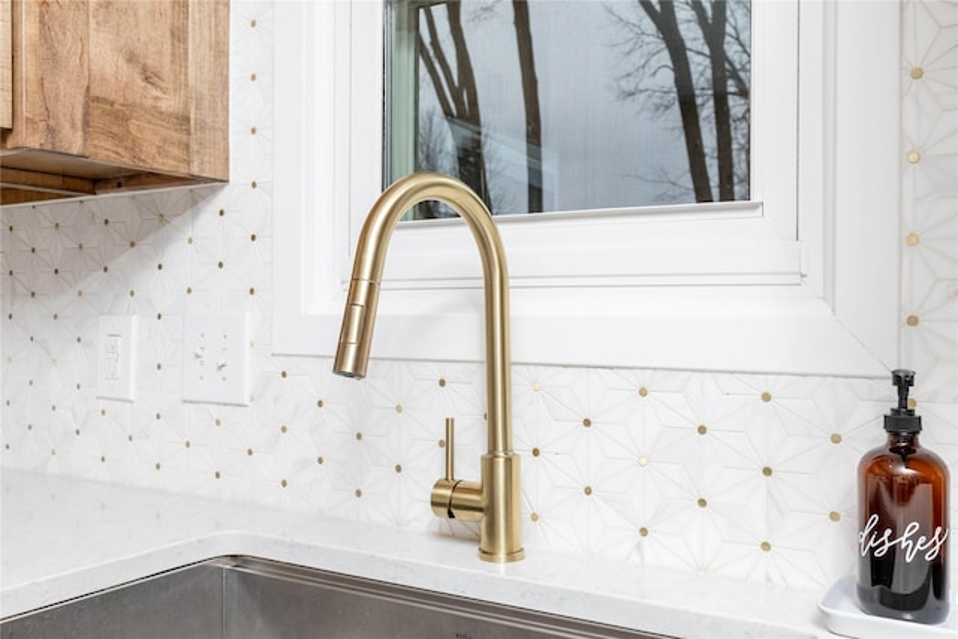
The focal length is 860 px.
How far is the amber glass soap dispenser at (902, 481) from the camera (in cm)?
68.9
